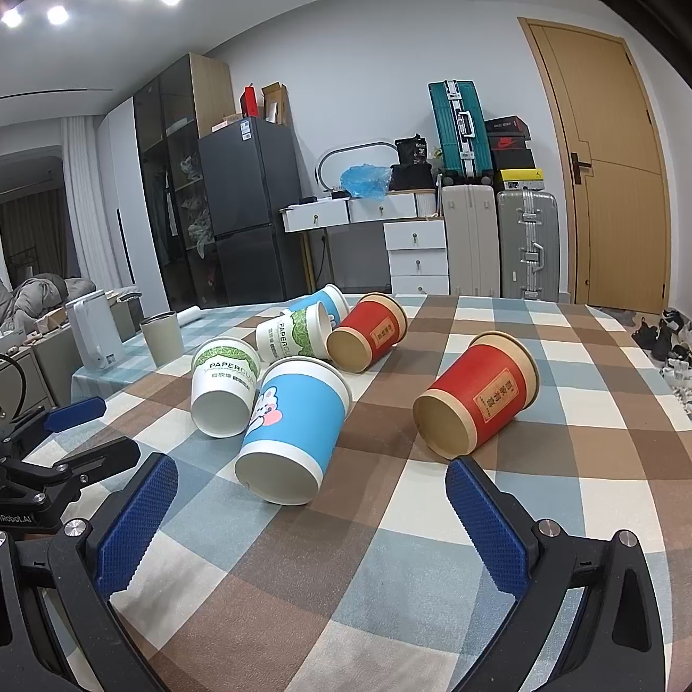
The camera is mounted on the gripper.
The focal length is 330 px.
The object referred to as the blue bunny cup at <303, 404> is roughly 11.0 centimeters long.
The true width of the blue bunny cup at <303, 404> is 6.0 centimeters.
